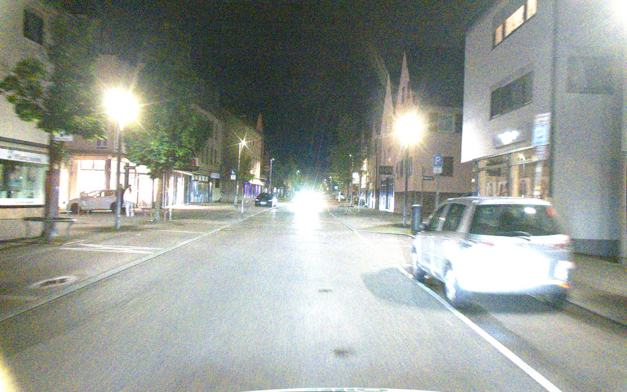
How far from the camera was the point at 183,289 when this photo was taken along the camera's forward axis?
847 cm

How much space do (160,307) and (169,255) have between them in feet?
20.0

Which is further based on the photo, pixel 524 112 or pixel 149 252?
pixel 524 112

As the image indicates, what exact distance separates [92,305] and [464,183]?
3243 cm

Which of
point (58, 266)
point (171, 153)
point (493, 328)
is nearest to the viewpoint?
point (493, 328)

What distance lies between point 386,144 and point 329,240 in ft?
108

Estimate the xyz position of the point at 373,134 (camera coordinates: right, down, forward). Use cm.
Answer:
(626, -630, 5978)

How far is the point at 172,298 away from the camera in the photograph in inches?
302

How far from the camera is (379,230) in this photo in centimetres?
2350

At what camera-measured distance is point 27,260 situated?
35.8 ft

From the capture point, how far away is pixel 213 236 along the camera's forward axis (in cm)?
1915

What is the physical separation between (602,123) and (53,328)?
51.9 feet

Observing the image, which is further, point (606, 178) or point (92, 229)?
point (92, 229)

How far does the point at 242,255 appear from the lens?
522 inches

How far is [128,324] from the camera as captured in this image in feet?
20.2

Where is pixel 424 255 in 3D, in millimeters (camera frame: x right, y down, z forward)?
(1884, 1059, 9387)

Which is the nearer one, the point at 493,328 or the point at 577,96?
the point at 493,328

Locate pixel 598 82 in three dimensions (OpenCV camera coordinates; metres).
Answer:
(10.55, -3.96, 19.88)

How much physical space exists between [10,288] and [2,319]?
2.01 metres

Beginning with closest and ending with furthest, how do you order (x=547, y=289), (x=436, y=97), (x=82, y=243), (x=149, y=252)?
(x=547, y=289) → (x=149, y=252) → (x=82, y=243) → (x=436, y=97)

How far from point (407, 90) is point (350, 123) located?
16.5 ft

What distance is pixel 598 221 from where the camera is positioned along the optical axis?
16.0 meters

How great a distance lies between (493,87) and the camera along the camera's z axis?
21744 millimetres
